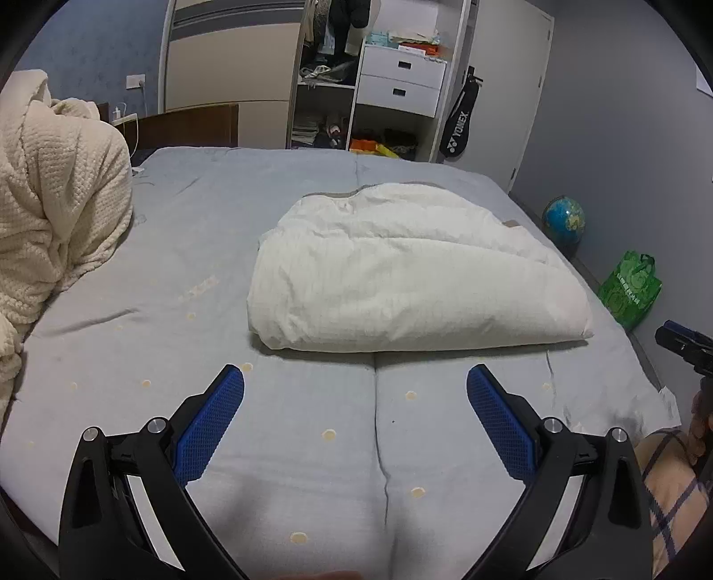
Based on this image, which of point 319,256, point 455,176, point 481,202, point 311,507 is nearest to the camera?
point 311,507

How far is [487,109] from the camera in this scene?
1.700 m

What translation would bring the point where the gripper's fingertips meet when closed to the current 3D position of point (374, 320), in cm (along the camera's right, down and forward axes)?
(2.0, -0.3, 16.5)

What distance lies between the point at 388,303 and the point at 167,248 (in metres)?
0.457

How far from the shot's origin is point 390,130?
1907mm

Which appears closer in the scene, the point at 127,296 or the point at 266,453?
the point at 266,453

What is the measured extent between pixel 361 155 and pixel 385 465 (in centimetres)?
110.9

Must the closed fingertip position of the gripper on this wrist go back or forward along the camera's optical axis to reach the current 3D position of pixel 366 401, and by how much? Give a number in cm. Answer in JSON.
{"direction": "forward", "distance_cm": 14.6}

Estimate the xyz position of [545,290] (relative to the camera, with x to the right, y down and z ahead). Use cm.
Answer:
(28.3, -0.1, 34.0)

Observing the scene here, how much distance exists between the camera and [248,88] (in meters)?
1.183

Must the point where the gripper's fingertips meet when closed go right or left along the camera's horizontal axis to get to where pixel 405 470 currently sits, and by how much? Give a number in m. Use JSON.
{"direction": "right", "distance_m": 0.048}

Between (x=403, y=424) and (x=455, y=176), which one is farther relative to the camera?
(x=455, y=176)

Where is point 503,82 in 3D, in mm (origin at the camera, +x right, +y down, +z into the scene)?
(1216, -1721, 1518)

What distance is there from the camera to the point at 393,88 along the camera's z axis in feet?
4.288

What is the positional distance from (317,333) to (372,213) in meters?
0.190

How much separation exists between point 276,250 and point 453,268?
8.53 inches

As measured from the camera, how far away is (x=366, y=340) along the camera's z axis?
29.8cm

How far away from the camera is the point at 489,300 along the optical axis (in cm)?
31.2

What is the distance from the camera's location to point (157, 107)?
1.114 metres

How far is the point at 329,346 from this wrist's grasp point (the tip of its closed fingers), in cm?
17.4

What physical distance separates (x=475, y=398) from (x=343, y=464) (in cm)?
17.9

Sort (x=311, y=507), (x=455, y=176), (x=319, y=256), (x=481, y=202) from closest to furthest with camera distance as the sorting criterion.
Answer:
(x=311, y=507) → (x=319, y=256) → (x=481, y=202) → (x=455, y=176)

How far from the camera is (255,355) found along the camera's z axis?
30.5 centimetres

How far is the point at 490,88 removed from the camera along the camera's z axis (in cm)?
156.3

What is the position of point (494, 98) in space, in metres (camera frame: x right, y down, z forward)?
(1.140, -1.589, 1.625)

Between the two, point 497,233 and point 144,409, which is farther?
point 497,233

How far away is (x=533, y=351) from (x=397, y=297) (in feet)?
0.832
